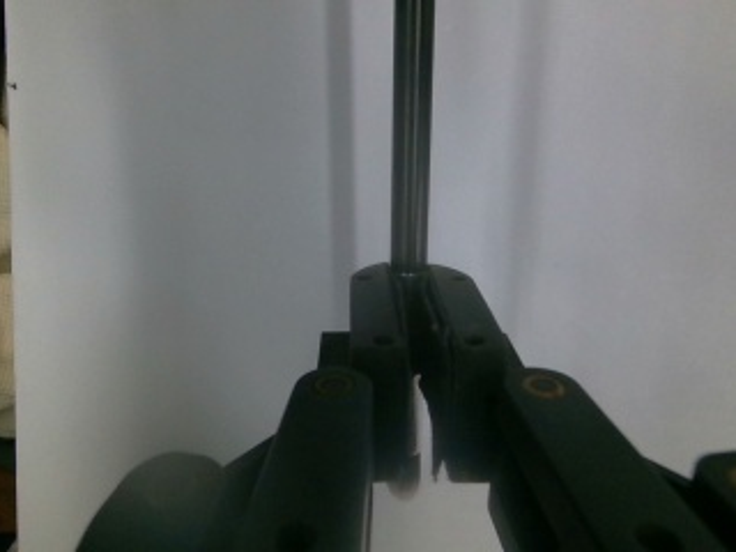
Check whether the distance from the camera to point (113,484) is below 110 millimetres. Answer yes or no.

no

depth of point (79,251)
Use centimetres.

Somewhere near 16.3 centimetres.

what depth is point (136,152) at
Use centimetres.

Roughly 15.9 centimetres.

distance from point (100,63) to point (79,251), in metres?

Estimated: 0.061 metres.

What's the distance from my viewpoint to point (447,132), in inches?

That's 6.2 inches.

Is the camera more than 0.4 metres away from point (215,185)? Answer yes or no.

no

